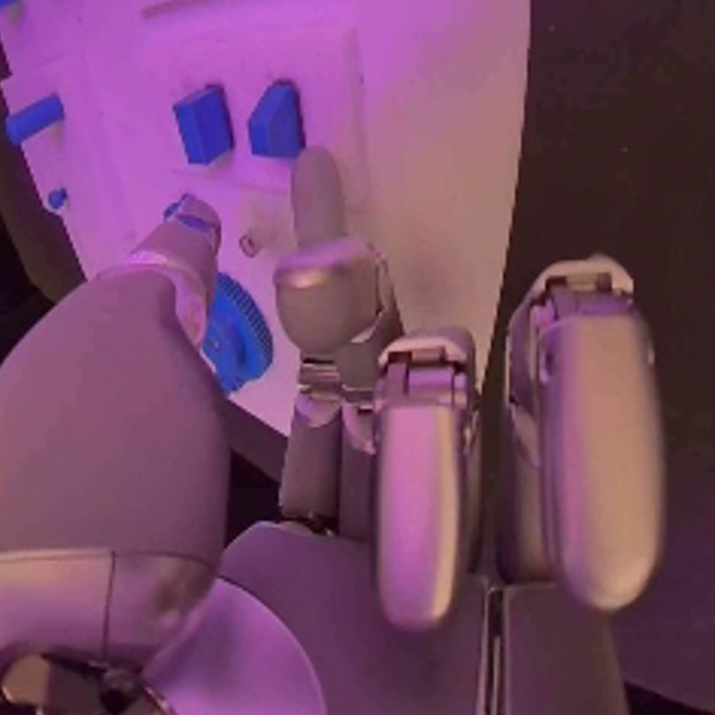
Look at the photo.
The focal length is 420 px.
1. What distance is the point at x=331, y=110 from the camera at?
124mm
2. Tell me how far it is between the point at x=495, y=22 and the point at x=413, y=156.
44mm
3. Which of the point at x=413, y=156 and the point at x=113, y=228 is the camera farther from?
The point at x=113, y=228
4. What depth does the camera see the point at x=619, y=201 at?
108mm
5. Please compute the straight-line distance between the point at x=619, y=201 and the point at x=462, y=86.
54mm
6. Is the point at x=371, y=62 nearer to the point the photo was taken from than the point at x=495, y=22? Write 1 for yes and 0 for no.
0
